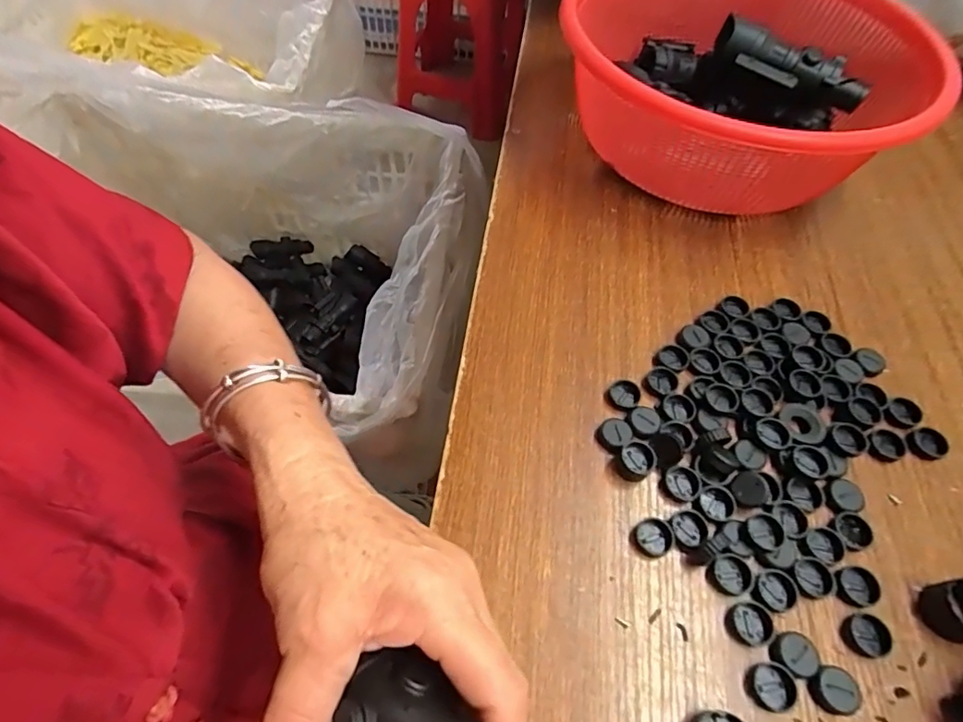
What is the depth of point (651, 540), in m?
0.30
